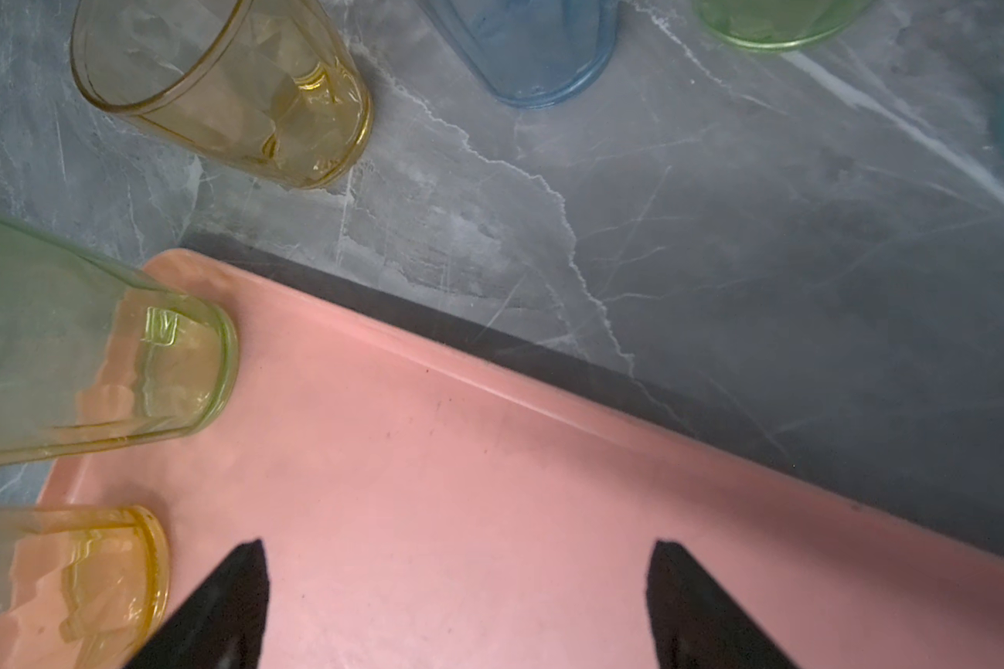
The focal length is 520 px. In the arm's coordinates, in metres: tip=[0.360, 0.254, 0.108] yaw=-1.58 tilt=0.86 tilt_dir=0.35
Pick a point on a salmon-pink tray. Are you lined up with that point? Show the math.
Salmon-pink tray: pixel (478, 466)
Going straight down, the gripper lands at: (550, 517)
Offset right in the image ≈ -0.025 m
Offset up in the image ≈ 0.015 m
Image right, in the arm's axes = (cos(yaw), sin(yaw)) = (cos(-1.58), sin(-1.58)) = (-0.009, -1.000)
Image up, in the arm's axes = (-sin(yaw), cos(yaw)) = (1.000, -0.009)
Move = offset right × image right + offset up × image up = -0.025 × (-0.009, -1.000) + 0.015 × (1.000, -0.009) = (0.015, 0.025) m
New position = tip + move = (0.360, 0.254) + (0.015, 0.025) = (0.375, 0.279) m
Distance to move = √(0.015² + 0.025²) = 0.029 m
Lined up (within 0.02 m)? 0.029 ≥ 0.02, so no
